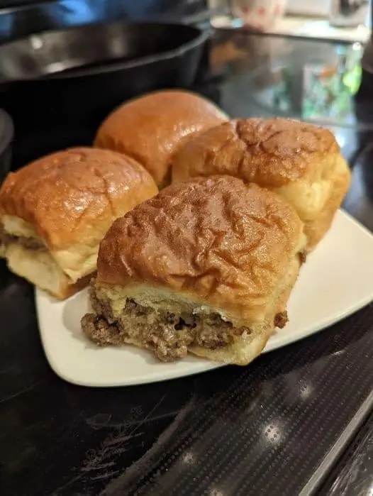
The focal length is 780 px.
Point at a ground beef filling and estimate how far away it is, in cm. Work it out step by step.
Pixel: (158, 329)
Edges: (81, 322), (249, 332)
Apparent size = sqrt((249 - 81)^2 + (332 - 322)^2) = 168 px
True size: about 5.4 cm
Depth = focal length * true size / apparent size = 780 * 5.4 / 168 = 25.1 cm
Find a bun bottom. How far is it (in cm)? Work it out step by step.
Pixel: (184, 322)
Edges: (81, 320), (284, 324)
Apparent size = sqrt((284 - 81)^2 + (324 - 320)^2) = 203 px
True size: about 6.5 cm
Depth = focal length * true size / apparent size = 780 * 6.5 / 203 = 25.0 cm
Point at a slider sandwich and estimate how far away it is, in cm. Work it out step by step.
Pixel: (198, 272)
Edges: (81, 323), (301, 227)
Apparent size = sqrt((301 - 81)^2 + (323 - 227)^2) = 240 px
True size: about 7.6 cm
Depth = focal length * true size / apparent size = 780 * 7.6 / 240 = 24.7 cm
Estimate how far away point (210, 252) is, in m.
0.244
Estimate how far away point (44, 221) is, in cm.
27.4
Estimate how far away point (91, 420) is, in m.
0.244
